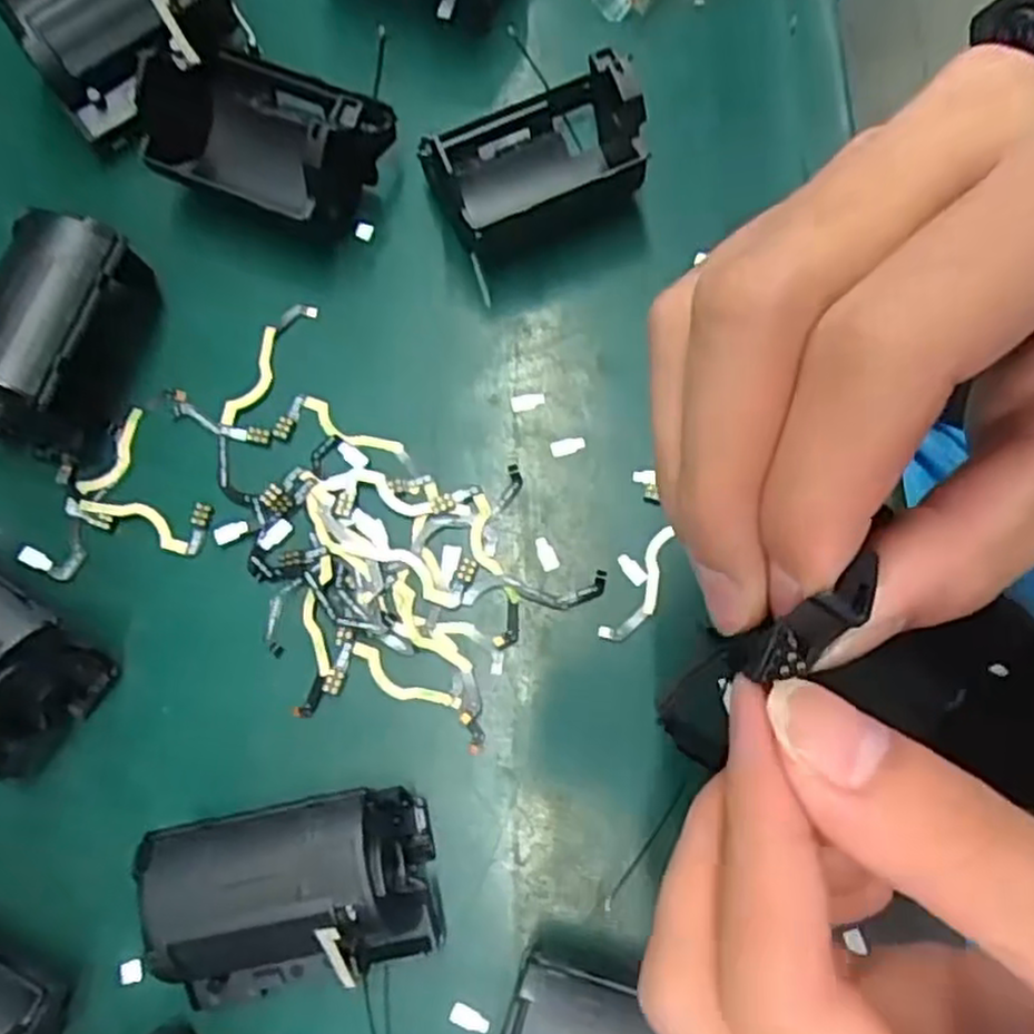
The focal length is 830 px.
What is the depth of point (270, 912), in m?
0.207
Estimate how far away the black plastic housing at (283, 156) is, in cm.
28.4
